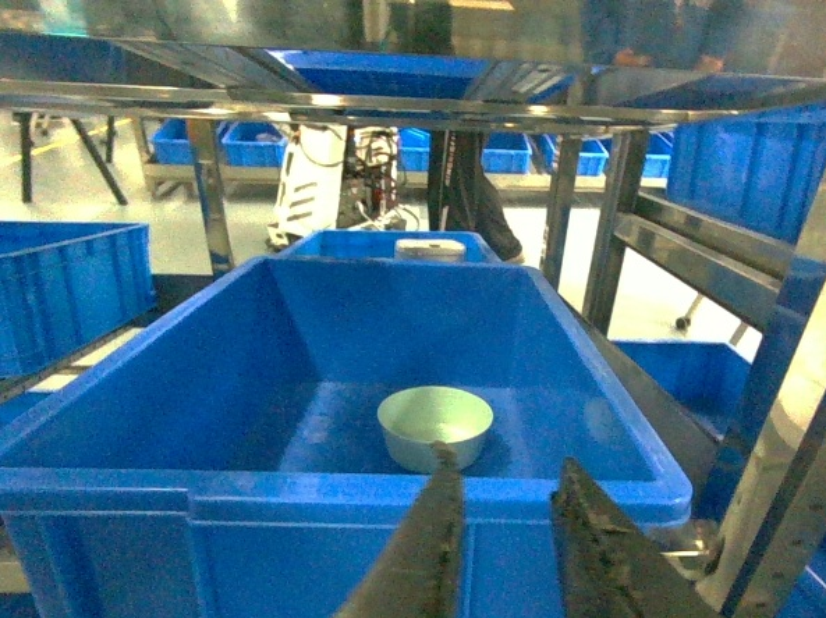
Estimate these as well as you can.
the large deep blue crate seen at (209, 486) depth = 0.254 meters.
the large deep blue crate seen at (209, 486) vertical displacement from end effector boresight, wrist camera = Down by 0.112 meters.
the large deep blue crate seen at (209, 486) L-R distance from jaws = Left by 0.124 meters.
